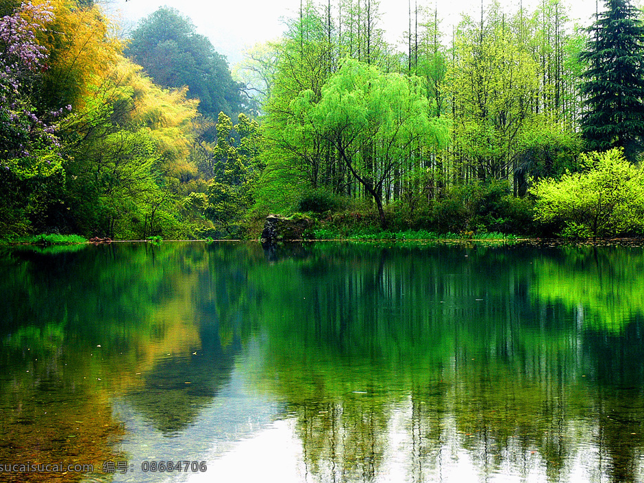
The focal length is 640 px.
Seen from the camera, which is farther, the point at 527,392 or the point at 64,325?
the point at 64,325

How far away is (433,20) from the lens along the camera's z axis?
120 feet

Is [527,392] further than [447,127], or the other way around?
[447,127]

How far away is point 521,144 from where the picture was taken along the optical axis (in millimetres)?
29849

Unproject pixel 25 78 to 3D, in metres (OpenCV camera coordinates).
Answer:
(-9.56, -5.26, 20.85)

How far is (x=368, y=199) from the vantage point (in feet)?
101

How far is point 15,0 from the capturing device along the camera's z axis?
22.1 m

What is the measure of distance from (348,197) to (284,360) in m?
26.7

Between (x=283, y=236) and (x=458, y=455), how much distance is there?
25676 mm

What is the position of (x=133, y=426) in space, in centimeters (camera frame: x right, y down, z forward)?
(-107, 105, 364)

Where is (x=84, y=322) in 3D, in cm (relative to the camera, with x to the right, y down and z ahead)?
(-269, 92, 733)

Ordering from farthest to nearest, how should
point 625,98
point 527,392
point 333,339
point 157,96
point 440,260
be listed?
point 157,96 > point 625,98 > point 440,260 > point 333,339 > point 527,392

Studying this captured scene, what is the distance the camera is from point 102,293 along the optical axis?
10.1m

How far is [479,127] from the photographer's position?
30.8 m

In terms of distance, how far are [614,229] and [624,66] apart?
9357 millimetres

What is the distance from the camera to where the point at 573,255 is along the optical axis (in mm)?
17033

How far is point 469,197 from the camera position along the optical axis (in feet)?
93.4

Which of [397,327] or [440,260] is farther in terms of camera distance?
[440,260]

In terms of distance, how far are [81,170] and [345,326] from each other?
80.8 feet

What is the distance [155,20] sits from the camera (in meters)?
65.4

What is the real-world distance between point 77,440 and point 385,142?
2724 centimetres

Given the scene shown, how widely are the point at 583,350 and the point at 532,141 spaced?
25555 millimetres

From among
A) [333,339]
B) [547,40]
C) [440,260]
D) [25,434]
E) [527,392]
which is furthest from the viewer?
[547,40]
